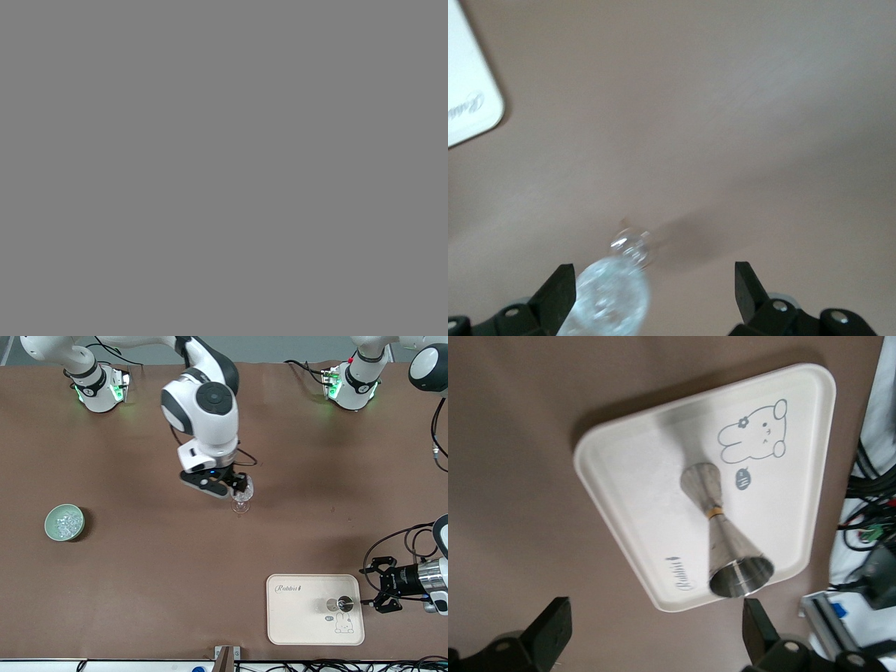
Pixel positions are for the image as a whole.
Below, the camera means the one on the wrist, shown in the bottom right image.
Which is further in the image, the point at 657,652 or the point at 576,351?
the point at 657,652

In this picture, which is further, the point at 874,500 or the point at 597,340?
the point at 874,500

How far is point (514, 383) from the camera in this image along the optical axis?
199 mm

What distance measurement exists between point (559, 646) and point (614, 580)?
236 millimetres

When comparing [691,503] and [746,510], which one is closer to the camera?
[691,503]

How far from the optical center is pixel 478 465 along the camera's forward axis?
0.767 feet

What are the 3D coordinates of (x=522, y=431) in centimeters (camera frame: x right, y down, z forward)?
(-11.3, -5.5, 22.2)

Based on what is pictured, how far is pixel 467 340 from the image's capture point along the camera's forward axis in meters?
0.178

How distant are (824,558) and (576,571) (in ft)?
1.132

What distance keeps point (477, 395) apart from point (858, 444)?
33.9 cm

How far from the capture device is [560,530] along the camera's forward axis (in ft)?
0.971

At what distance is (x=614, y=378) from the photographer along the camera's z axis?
20.8cm

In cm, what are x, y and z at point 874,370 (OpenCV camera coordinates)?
(16.9, -11.2, 24.0)

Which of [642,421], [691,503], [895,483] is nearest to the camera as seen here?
[642,421]

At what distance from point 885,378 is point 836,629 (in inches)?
14.66

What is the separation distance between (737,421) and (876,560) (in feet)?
1.194

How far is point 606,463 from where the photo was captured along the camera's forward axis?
25.1cm

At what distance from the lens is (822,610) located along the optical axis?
1.565 ft

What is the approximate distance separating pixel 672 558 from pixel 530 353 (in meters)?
0.253

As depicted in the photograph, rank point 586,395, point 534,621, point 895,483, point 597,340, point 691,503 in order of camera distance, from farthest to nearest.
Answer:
1. point 895,483
2. point 691,503
3. point 586,395
4. point 597,340
5. point 534,621

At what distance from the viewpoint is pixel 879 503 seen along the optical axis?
13.91 inches

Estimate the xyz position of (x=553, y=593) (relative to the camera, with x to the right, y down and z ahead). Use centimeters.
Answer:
(-14.8, 11.2, 36.4)

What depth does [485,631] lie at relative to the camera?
39.4cm
